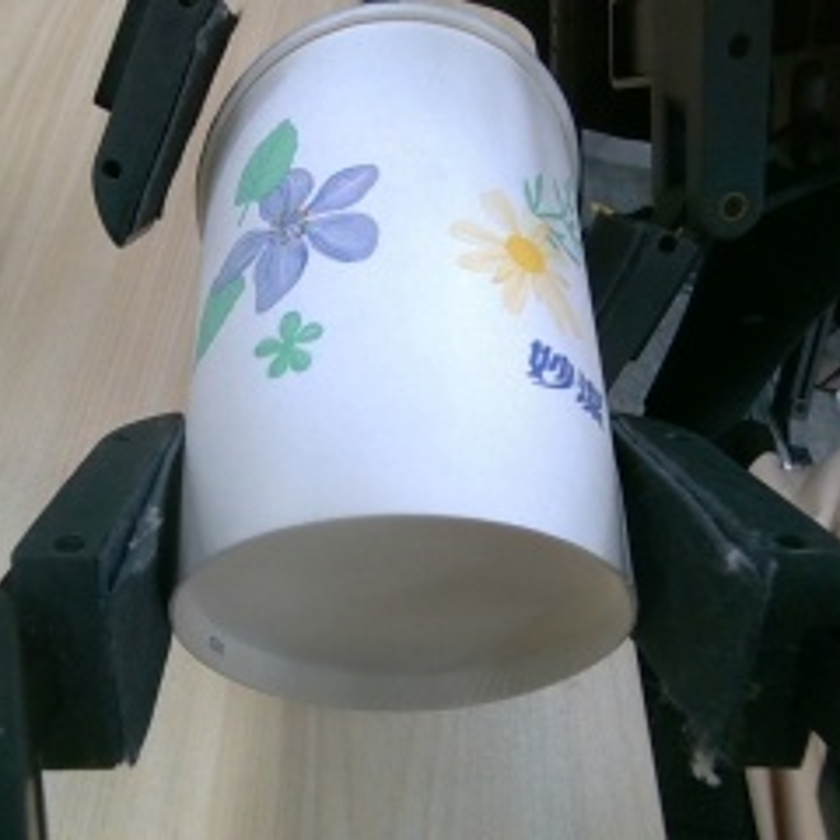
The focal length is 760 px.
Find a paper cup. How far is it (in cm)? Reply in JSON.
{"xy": [407, 582], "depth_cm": 7.4}
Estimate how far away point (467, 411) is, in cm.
6.9
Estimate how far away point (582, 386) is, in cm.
7.8
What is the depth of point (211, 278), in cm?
9.2
